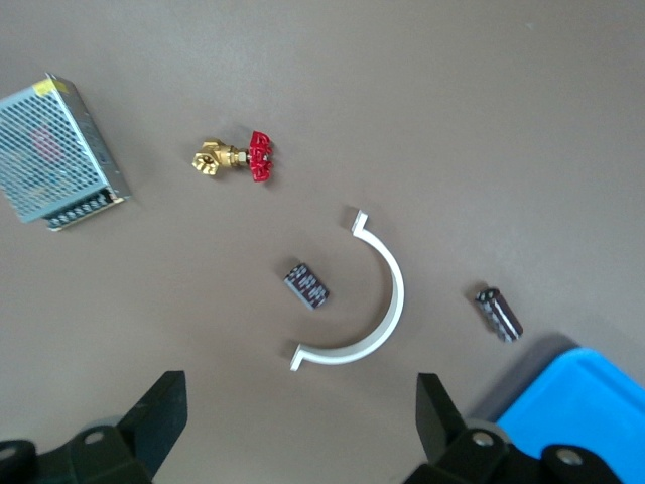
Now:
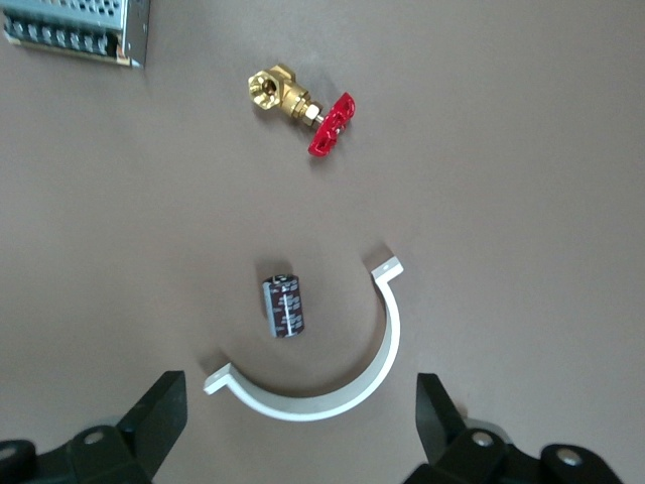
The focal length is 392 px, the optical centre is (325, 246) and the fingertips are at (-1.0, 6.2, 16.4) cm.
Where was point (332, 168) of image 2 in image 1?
[281, 180]
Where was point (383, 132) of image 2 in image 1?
[298, 135]
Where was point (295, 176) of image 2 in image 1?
[261, 200]
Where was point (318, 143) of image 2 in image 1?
[258, 173]
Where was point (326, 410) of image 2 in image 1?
[378, 339]
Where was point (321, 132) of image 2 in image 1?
[254, 166]
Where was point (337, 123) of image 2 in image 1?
[260, 154]
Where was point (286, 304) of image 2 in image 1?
[305, 284]
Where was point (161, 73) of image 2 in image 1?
[143, 191]
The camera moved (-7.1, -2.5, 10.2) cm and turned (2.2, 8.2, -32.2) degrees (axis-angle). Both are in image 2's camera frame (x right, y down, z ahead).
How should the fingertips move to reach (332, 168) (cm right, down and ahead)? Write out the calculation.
Same point in image 1: (281, 180)
Lens distortion: small
Corrected for the turn = (281, 180) rotated by (-2.2, -8.2, 32.2) degrees = (265, 165)
Disparity in x = 265 - 332 = -67 px
Pixels from centre = 265 - 325 = -60 px
Depth = (focal length * move right - pixels from centre * move ahead) / disparity = (392 * (-7.1) - (-60) * 10.2) / (-67) = (-2783.2 - (-612)) / (-67) = -2171.2 / (-67) = 32.4 cm
Right of the camera = (x - centre x) * depth / focal length = (332 - 325) * 32.4 / 392 = 0.6 cm
Down from the camera = (y - centre y) * depth / focal length = (168 - 246) * 32.4 / 392 = -6.4 cm
From the fingertips = (right, down, depth) - fingertips = (0.6, -6.4, 32.4) - (-1.0, 6.2, 16.4) = (1.6, -12.6, 16.0) cm
Would the fingertips close on that exact spot? no
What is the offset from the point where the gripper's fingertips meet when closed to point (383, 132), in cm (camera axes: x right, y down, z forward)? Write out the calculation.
Same point in image 1: (298, 135)
Lens distortion: small
Corrected for the turn = (298, 135) rotated by (-2.2, -8.2, 32.2) degrees = (304, 137)
Disparity in x = 304 - 383 = -79 px
Pixels from centre = 304 - 325 = -21 px
Depth = (focal length * move right - pixels from centre * move ahead) / disparity = (392 * (-7.1) - (-21) * 10.2) / (-79) = (-2783.2 - (-214.2)) / (-79) = -2569 / (-79) = 32.5 cm
Right of the camera = (x - centre x) * depth / focal length = (383 - 325) * 32.5 / 392 = 4.8 cm
Down from the camera = (y - centre y) * depth / focal length = (132 - 246) * 32.5 / 392 = -9.5 cm
From the fingertips = (right, down, depth) - fingertips = (4.8, -9.5, 32.5) - (-1.0, 6.2, 16.4) = (5.8, -15.7, 16.1) cm
Would the fingertips close on that exact spot? no
